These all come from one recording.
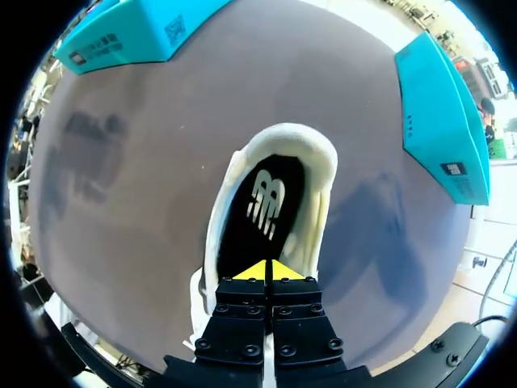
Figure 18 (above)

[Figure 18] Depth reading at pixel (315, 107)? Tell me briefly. I'd estimate 19.4 centimetres.
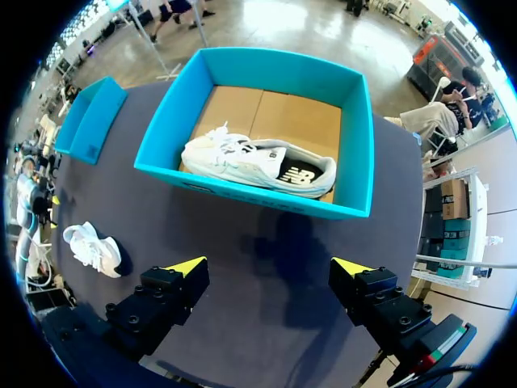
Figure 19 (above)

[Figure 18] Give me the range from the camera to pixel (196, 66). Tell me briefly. About 16.6 centimetres from the camera.
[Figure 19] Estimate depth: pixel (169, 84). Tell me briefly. 39.4 centimetres.
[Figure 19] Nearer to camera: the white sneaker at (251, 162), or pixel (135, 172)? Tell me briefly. The white sneaker at (251, 162) is closest.
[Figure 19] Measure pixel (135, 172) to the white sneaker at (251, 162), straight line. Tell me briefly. Around 35.1 centimetres, point to point.
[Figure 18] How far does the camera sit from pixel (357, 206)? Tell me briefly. The depth is 20.8 centimetres.
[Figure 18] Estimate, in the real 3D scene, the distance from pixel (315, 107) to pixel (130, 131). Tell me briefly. approx 25.0 centimetres
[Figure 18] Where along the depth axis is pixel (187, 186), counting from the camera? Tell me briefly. Roughly 17.4 centimetres from the viewpoint.
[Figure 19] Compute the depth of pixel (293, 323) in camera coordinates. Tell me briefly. I'd estimate 31.2 centimetres.
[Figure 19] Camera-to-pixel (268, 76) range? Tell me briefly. Estimated at 33.2 centimetres.
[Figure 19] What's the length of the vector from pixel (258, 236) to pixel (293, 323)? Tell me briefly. Straight line: 22.4 centimetres.
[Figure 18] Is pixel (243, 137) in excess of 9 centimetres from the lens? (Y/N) Y.
